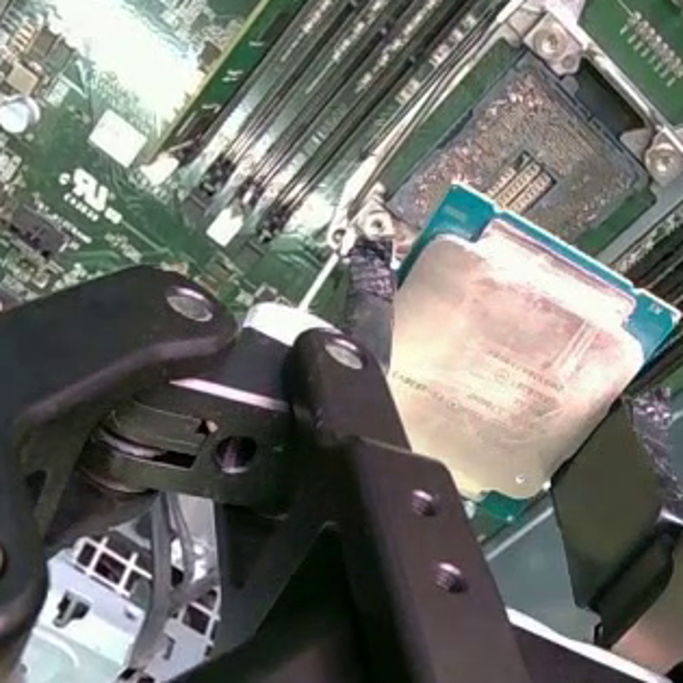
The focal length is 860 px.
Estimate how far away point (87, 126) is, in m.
0.246
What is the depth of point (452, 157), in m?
0.246
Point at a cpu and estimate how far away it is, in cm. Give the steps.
Location: (519, 361)
Edges: (395, 296), (601, 420)
Size in pixels = √((601 − 395)² + (420 − 296)²) = 240 px
True size ≈ 4.3 cm
Distance = focal length × true size ÷ size in pixels = 860 × 4.3 ÷ 240 = 15.4 cm
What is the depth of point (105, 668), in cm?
25.5
